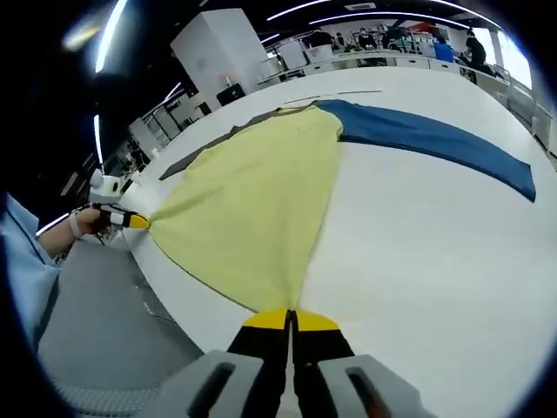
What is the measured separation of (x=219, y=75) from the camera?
2033 millimetres

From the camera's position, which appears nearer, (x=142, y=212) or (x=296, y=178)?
(x=296, y=178)

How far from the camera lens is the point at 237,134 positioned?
15.77 inches

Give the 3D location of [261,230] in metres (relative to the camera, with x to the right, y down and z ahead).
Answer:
(-0.024, 0.008, 0.171)

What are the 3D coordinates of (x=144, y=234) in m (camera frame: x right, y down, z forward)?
(-0.302, 0.027, 0.299)

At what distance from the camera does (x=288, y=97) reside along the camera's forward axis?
522mm

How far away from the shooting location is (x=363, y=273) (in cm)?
11.3

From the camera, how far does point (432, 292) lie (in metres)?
0.08

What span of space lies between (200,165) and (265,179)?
23.5 centimetres

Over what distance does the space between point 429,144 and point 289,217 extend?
192mm

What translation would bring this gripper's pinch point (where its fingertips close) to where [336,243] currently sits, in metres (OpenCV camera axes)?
(0.026, -0.039, 0.008)

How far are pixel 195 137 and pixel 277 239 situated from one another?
0.83 m

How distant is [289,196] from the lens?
0.18 meters

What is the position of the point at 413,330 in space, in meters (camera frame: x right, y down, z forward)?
(0.075, 0.065, 0.076)

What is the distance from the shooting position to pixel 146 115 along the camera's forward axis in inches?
141.81

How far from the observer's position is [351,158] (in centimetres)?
19.2

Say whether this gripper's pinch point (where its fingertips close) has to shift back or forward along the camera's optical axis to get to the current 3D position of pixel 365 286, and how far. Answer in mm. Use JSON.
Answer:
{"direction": "back", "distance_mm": 20}

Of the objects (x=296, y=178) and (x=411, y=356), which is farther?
(x=296, y=178)

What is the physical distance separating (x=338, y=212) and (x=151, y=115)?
20.870 ft

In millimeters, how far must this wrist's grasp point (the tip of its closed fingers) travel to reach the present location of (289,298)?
12

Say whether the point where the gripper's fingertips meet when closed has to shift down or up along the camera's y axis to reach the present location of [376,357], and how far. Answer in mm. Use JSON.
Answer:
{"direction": "down", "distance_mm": 24}

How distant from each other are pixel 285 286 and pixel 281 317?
1.36 inches

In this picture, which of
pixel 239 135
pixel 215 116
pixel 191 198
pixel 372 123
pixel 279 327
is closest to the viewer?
pixel 279 327

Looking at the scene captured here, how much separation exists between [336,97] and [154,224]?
0.50 metres

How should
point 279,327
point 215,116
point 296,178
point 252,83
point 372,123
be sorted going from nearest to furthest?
point 279,327 → point 296,178 → point 372,123 → point 215,116 → point 252,83

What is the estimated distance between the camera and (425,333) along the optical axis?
71 millimetres
